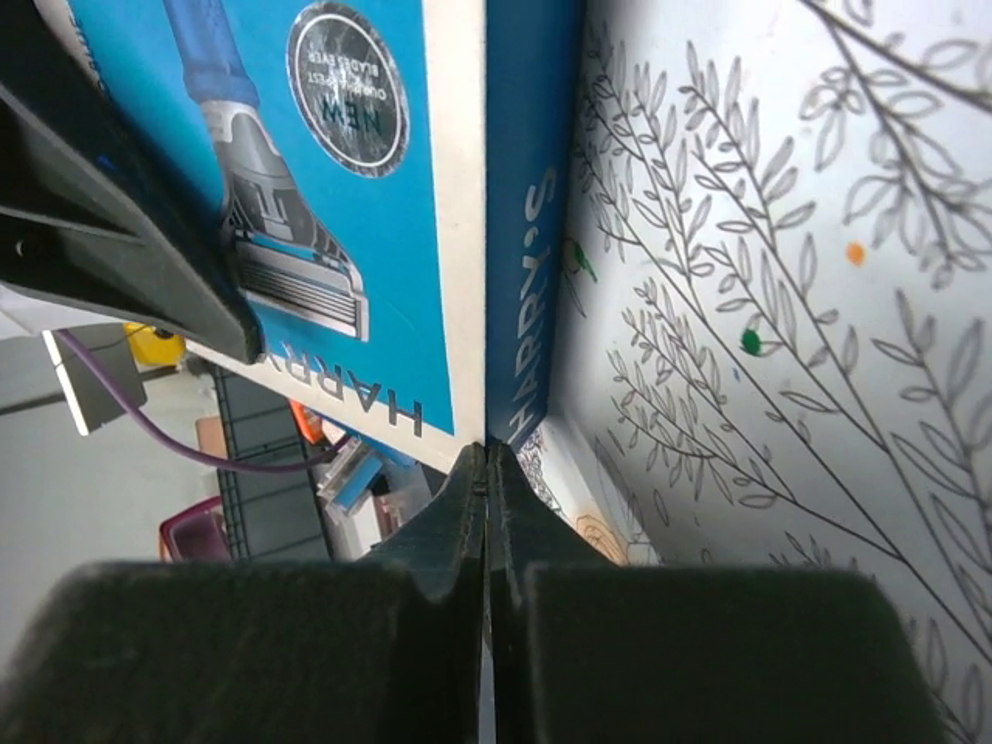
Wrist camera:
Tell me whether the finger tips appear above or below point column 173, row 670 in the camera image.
above
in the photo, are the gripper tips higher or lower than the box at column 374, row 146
lower
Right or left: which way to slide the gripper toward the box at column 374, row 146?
left
